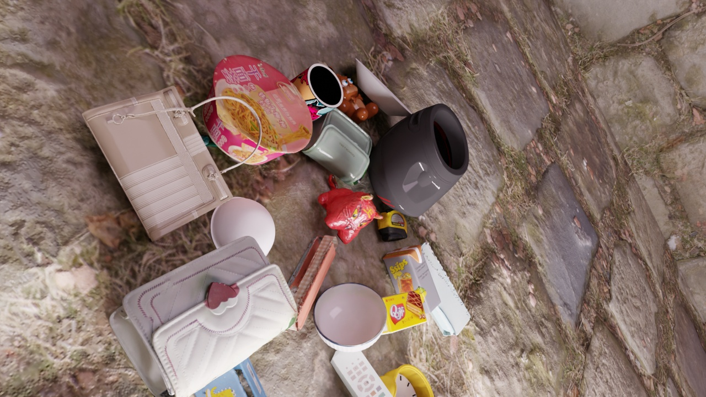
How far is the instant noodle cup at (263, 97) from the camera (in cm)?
79.4
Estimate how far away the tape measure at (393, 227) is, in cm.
101.0
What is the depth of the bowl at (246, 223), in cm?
76.5
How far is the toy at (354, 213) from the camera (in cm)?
90.1
